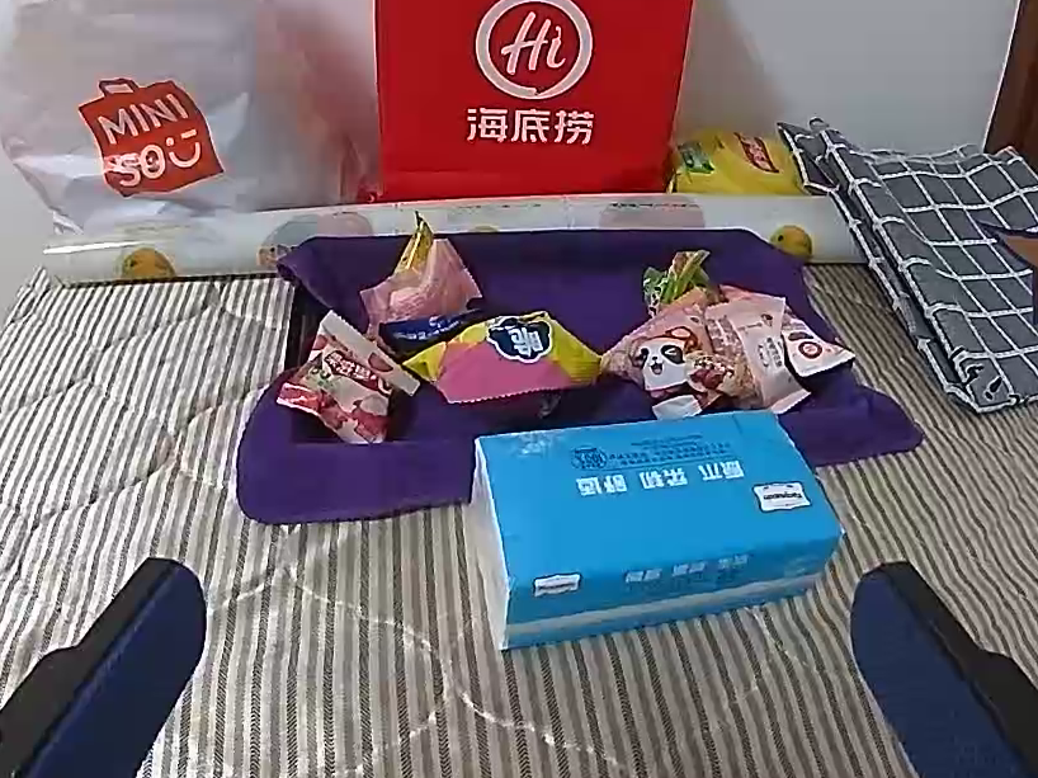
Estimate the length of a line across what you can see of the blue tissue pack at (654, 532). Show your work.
True span ≈ 9.4 cm
Edge pixels: (636, 421), (668, 619)
Span in pixels = sqrt((668 - 636)^2 + (619 - 421)^2) = 201 px
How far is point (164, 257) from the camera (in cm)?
52.0
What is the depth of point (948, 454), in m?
0.450
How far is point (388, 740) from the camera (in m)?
0.293
